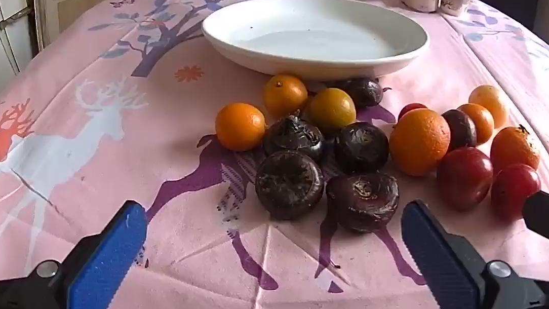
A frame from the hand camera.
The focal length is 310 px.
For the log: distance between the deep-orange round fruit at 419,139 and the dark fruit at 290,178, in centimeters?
From the deep-orange round fruit at 419,139 to the dark fruit at 290,178 it is 8.6 centimeters.

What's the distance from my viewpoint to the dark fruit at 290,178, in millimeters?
The camera is separated from the dark fruit at 290,178 by 183 millimeters.

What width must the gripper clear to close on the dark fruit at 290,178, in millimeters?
The dark fruit at 290,178 measures 40 millimeters across.

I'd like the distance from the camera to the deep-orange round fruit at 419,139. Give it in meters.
The depth of the deep-orange round fruit at 419,139 is 0.184 meters.

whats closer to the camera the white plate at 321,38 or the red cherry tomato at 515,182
Measured from the camera, the closer of the white plate at 321,38 and the red cherry tomato at 515,182 is the red cherry tomato.

